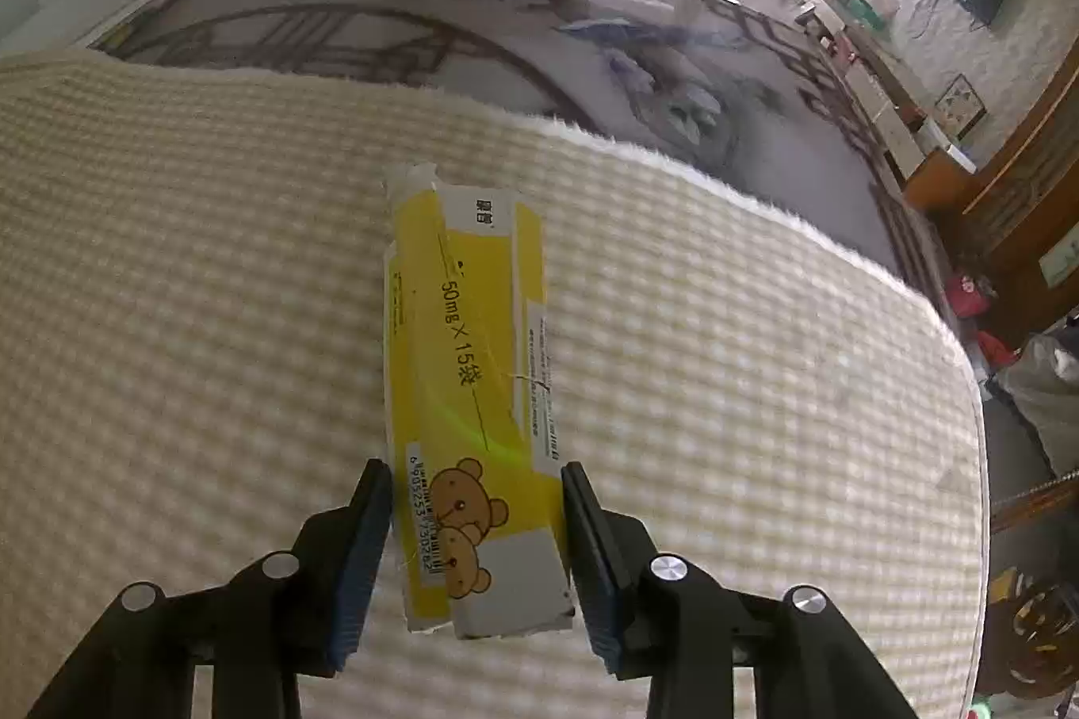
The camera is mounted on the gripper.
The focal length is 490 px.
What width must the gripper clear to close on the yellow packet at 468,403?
Roughly 0.034 m.

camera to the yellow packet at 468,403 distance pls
Around 0.091 m.

